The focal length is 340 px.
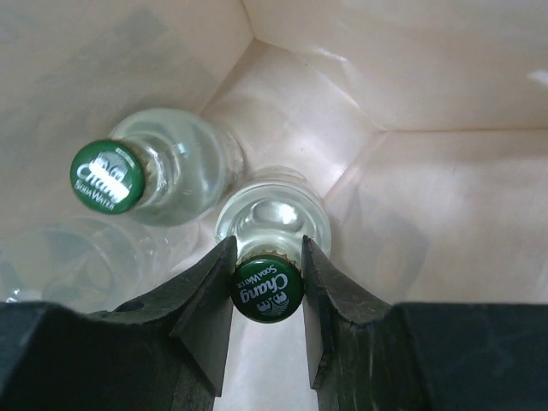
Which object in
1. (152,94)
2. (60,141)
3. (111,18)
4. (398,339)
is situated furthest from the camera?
(152,94)

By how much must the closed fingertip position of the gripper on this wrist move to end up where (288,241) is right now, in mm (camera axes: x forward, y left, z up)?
(7, -9, 1)

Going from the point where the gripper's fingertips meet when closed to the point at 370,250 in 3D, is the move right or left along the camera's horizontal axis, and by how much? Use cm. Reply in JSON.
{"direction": "right", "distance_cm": 5.0}

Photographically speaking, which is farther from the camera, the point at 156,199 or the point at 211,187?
the point at 211,187

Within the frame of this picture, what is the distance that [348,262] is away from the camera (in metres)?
0.186

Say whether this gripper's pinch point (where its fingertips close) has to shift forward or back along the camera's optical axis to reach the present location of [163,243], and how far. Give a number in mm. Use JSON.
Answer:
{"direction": "forward", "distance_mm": 62}

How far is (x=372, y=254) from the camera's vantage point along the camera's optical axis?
163 mm

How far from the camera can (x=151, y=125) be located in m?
0.158

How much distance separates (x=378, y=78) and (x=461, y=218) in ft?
0.323

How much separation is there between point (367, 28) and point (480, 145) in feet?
0.192

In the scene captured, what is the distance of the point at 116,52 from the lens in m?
0.134

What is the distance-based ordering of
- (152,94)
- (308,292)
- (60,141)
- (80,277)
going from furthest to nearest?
(152,94)
(60,141)
(80,277)
(308,292)

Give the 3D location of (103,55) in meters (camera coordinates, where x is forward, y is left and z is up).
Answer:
(0.130, 0.069, 0.058)

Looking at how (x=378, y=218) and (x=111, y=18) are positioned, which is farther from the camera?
(x=378, y=218)

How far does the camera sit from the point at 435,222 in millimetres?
124

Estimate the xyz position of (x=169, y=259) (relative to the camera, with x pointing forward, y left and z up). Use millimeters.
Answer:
(226, 75, -38)

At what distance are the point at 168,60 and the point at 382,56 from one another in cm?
10.2

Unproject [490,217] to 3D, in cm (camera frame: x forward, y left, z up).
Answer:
(9.6, -6.1, -0.4)

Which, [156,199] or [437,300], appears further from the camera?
[156,199]

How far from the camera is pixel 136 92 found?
0.172m

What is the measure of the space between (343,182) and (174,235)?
134 mm

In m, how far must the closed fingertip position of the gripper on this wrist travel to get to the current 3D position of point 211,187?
0.046

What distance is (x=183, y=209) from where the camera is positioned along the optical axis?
0.164 m

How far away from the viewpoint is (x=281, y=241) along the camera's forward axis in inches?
6.05

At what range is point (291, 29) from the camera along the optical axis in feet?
0.654

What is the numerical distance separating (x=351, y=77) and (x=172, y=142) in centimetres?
13.0

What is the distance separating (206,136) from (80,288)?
3.55 inches
